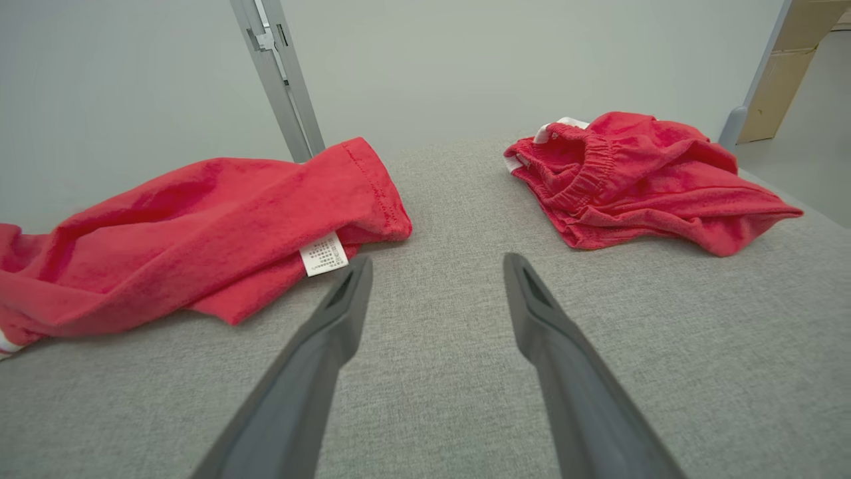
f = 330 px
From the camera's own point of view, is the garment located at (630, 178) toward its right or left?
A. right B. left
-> A
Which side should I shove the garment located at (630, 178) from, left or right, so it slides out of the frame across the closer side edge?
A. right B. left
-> B
